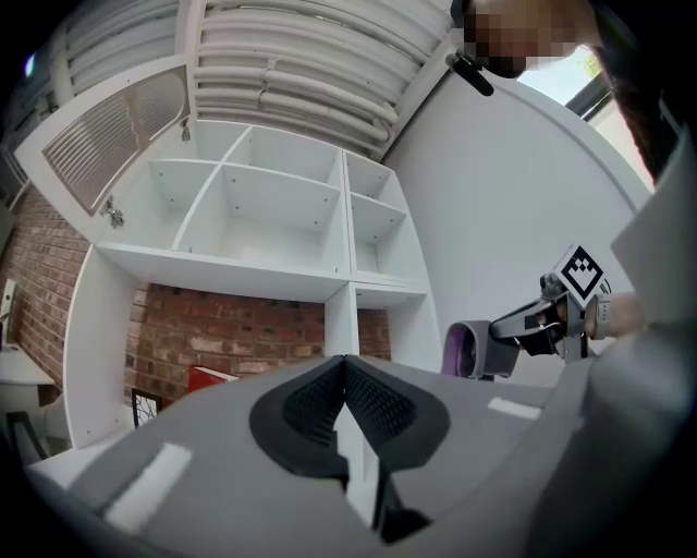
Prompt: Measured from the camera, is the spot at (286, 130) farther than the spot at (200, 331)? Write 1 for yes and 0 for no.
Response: 1

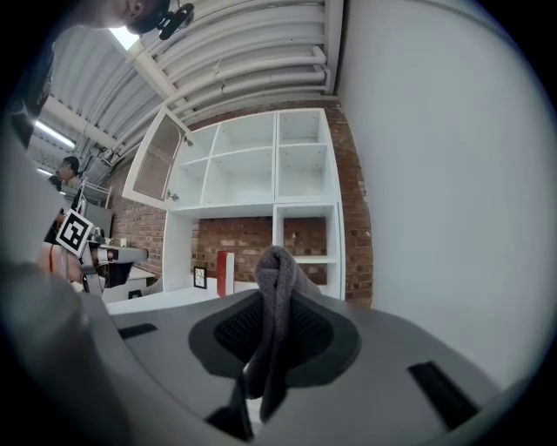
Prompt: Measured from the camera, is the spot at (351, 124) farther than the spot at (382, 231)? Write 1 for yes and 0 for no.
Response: 1

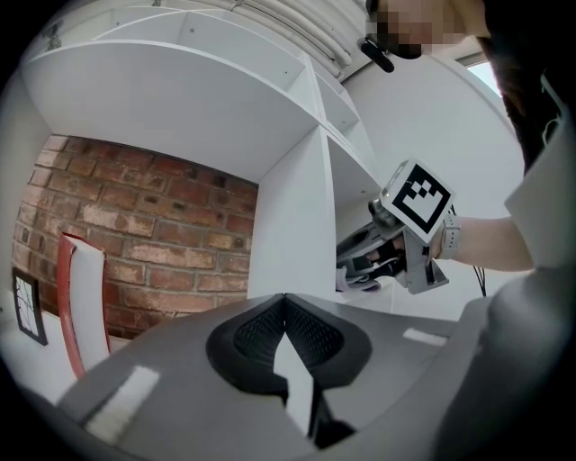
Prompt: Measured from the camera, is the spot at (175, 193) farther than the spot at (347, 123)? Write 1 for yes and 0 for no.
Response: 0

